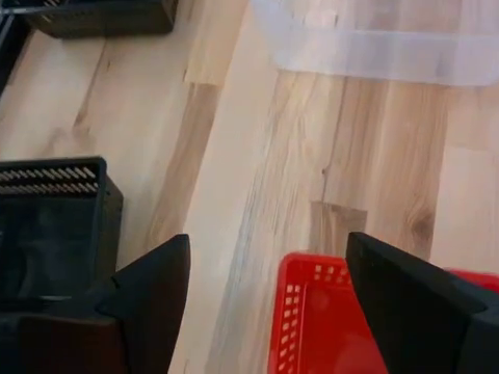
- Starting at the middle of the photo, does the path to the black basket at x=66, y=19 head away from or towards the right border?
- Away from
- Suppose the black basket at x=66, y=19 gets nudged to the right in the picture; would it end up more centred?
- Yes
